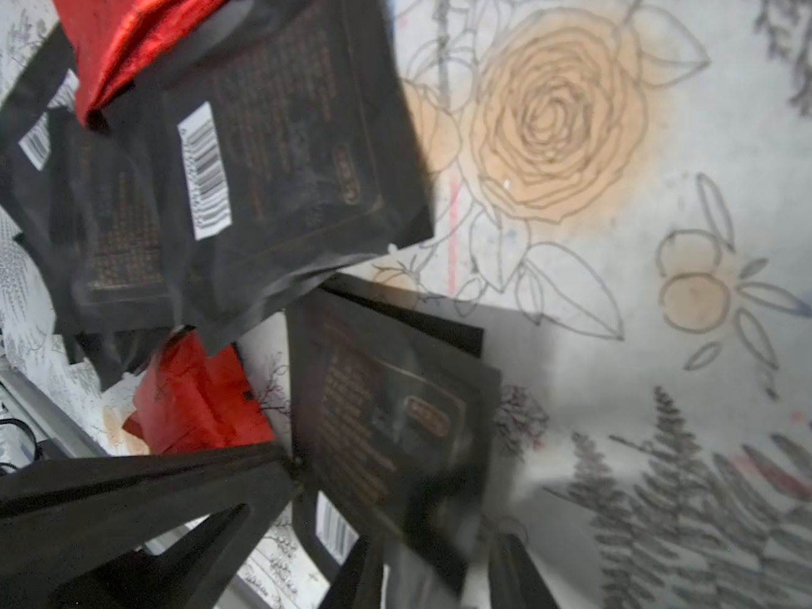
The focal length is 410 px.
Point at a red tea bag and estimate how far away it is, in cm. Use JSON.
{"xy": [197, 404], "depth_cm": 15.9}
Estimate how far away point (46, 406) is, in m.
0.387
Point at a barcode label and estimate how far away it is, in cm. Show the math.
Position in the image: (197, 128)
Edge pixels: (194, 110), (215, 234)
Apparent span = √((215 − 194)² + (234 − 110)²) = 126 px
Real span ≈ 3.7 cm
Depth = focal length × real span ÷ apparent span = 410 × 3.7 ÷ 126 = 12.0 cm
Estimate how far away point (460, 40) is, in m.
0.093
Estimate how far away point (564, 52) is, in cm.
8.1
